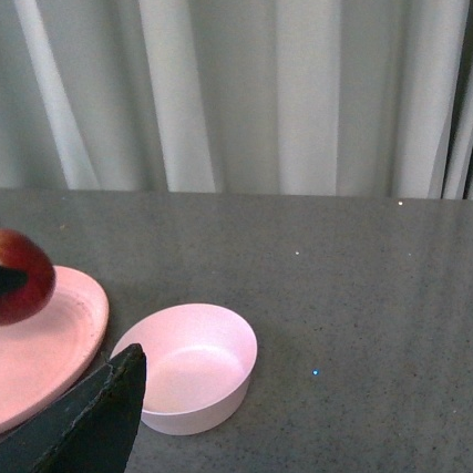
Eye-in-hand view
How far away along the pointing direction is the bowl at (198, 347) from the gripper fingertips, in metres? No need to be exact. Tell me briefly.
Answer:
Close to 0.25m.
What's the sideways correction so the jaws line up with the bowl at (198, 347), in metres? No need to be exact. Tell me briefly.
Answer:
Something like 0.10m to the left.
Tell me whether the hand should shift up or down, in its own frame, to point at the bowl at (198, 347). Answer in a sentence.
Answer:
Go down.
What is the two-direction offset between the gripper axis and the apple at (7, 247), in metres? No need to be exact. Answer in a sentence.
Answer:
You'd move 0.24m to the left and 0.10m down.
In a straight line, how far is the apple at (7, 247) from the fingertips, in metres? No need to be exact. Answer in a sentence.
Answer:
It measures 0.35m.
